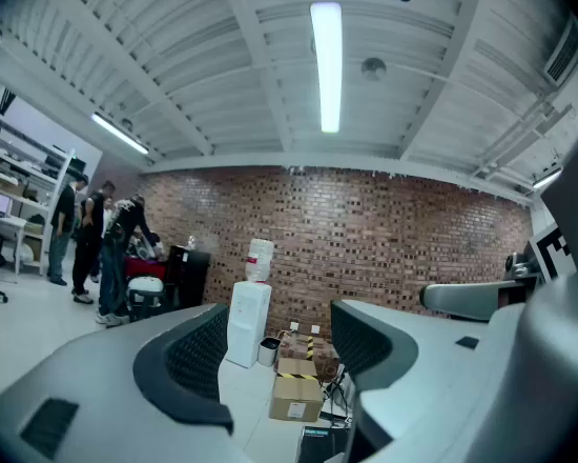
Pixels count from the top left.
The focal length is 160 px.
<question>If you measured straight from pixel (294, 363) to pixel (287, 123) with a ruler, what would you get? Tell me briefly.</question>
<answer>A string stretched from pixel (294, 363) to pixel (287, 123) would measure 278 cm.</answer>
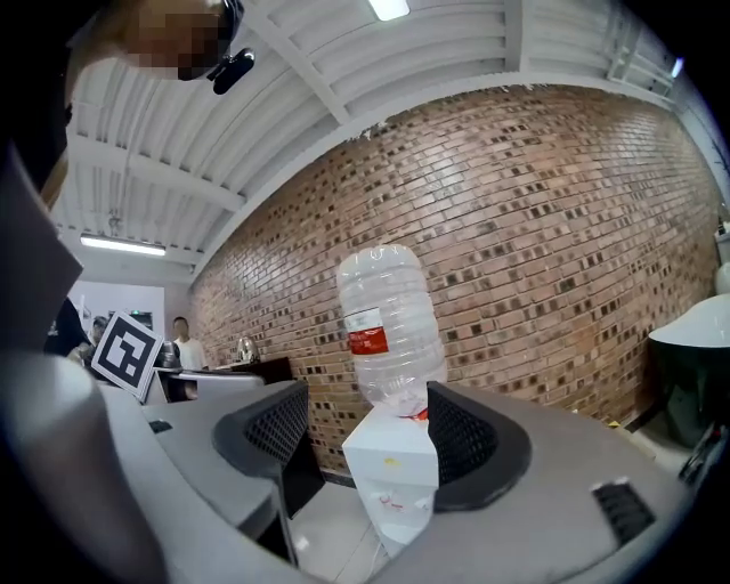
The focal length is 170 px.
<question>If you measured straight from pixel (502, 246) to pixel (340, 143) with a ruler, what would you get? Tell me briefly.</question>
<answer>A string stretched from pixel (502, 246) to pixel (340, 143) would measure 133 cm.</answer>
